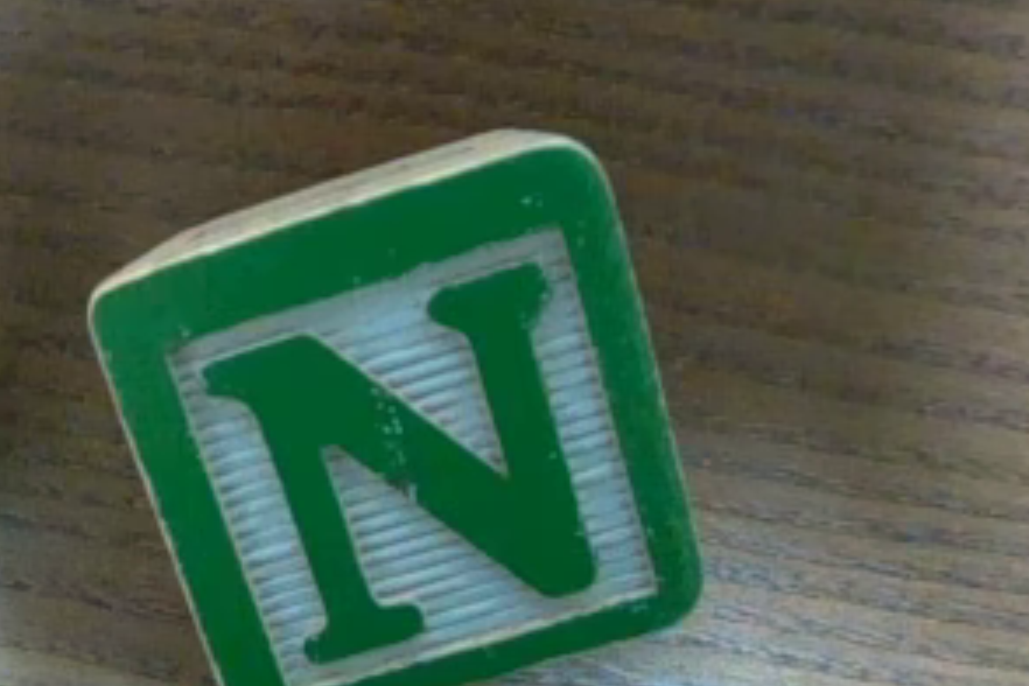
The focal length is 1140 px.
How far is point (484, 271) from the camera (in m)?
0.063
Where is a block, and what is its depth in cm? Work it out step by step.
Position in the image: (372, 348)
Opposite edges: (157, 502), (651, 358)
Size in pixels = √((651 − 157)² + (502 − 358)²) = 515 px
Real size ≈ 2.9 cm
Depth = focal length × real size ÷ size in pixels = 1140 × 2.9 ÷ 515 = 6.4 cm
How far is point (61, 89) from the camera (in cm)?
9.1
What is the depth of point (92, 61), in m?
0.090
